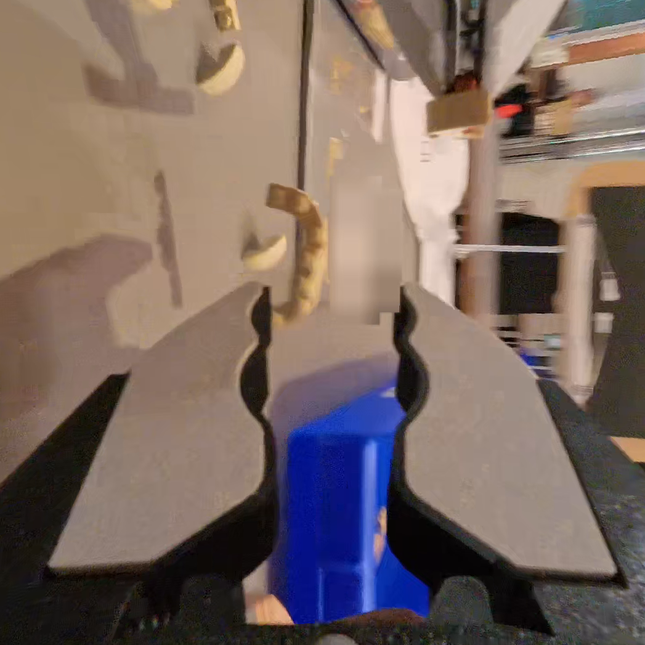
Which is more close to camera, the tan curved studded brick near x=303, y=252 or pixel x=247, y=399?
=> pixel x=247, y=399
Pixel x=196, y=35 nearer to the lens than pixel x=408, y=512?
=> nope
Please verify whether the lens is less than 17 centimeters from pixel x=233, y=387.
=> yep
